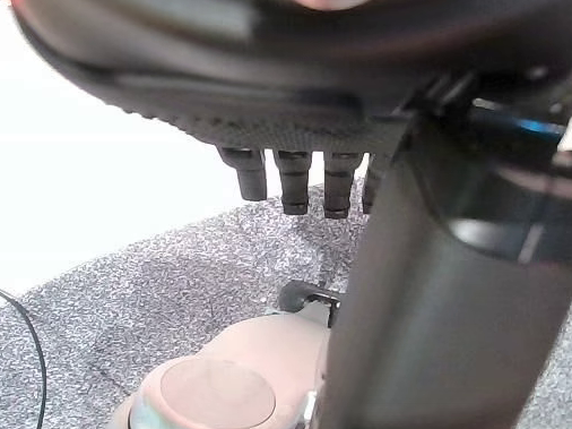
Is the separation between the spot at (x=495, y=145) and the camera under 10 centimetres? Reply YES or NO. YES
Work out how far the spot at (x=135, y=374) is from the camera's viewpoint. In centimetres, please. 51.4 centimetres
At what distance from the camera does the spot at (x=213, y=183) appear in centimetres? 53.7 centimetres
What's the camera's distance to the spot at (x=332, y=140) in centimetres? 9.2 centimetres
